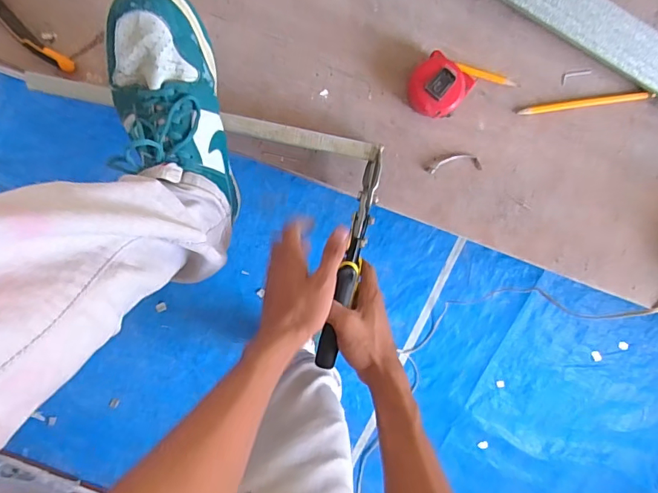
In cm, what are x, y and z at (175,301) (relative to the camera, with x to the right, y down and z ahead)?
(-44.4, 16.0, 135.9)

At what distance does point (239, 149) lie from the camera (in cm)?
57.0

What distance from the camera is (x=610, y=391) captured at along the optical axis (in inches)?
54.74

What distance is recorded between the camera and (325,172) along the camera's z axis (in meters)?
0.568

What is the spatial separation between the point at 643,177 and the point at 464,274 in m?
0.779

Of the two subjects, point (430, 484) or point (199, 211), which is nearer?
point (430, 484)

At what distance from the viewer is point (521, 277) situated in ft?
4.380

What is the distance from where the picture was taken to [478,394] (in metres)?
1.377

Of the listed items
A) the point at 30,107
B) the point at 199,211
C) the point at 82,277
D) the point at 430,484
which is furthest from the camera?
the point at 30,107

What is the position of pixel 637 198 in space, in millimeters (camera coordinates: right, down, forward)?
(392, -61, 576)

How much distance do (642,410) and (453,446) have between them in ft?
1.973

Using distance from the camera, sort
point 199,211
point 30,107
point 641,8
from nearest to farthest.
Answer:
1. point 199,211
2. point 641,8
3. point 30,107

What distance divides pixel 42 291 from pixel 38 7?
0.443 m

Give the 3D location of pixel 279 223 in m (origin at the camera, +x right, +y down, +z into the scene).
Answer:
(-0.139, -0.066, 1.318)

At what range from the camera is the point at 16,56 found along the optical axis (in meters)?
0.544

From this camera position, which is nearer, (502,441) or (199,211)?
(199,211)

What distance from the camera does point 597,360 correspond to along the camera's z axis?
137.6cm

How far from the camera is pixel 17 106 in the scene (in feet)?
4.168

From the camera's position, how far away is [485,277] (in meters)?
1.337

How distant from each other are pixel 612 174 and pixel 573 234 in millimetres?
89

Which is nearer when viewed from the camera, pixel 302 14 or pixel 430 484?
pixel 430 484

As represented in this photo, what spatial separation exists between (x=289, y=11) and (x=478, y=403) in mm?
1222

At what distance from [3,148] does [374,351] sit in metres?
1.300
